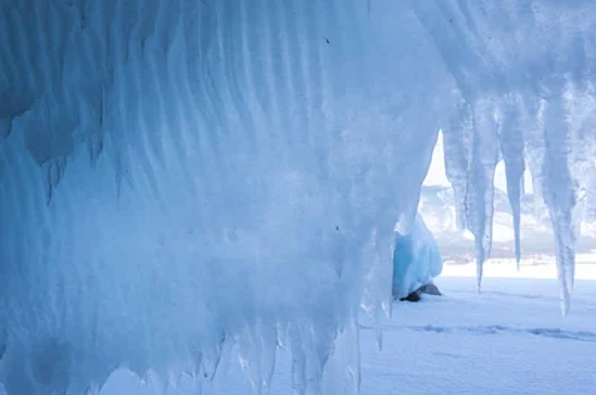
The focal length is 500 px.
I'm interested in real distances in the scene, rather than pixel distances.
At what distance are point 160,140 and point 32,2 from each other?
0.59 metres

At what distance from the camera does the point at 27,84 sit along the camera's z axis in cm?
185

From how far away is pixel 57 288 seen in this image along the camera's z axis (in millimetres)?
2281

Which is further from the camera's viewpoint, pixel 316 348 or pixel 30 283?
pixel 30 283

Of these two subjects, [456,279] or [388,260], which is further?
[456,279]

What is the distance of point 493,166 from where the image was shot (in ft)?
4.79

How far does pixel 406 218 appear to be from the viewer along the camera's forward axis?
5.24 feet

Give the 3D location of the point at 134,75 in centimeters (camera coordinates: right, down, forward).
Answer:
(-55, -41, 178)

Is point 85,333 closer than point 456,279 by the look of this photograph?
Yes

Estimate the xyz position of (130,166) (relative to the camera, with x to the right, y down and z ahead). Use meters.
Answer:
(-0.62, -0.11, 1.93)

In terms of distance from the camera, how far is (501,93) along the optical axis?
137 centimetres

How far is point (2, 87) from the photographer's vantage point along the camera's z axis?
6.07 ft

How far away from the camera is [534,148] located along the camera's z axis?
139cm

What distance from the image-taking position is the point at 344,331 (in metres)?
1.78

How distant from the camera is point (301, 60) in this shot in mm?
1587

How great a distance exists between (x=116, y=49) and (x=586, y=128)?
1.48m

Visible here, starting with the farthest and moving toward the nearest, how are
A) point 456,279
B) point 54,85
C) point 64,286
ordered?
point 456,279 > point 64,286 > point 54,85

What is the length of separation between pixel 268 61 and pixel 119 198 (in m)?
0.84

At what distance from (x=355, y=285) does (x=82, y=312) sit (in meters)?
1.32

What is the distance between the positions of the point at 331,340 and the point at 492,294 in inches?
301

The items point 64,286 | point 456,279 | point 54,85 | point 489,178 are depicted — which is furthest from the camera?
point 456,279

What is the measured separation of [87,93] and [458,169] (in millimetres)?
1274

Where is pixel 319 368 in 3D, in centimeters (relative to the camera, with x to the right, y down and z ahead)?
(8, 61, 174)
